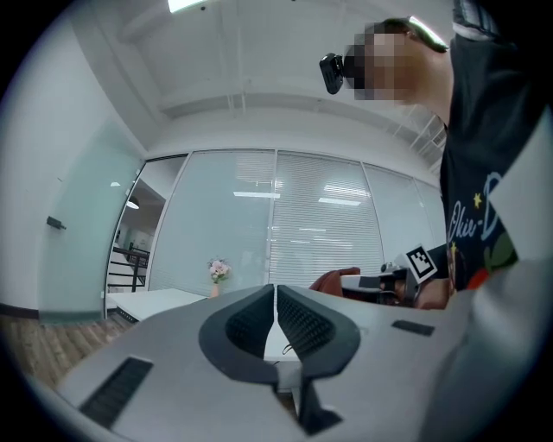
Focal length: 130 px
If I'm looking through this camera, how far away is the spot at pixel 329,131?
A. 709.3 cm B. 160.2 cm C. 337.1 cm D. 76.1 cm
B
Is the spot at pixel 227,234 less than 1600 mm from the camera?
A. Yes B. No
A
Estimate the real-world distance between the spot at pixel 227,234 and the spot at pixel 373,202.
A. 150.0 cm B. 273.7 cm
A
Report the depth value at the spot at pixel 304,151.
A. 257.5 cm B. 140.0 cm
B
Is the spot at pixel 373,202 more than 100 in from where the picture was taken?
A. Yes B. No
B
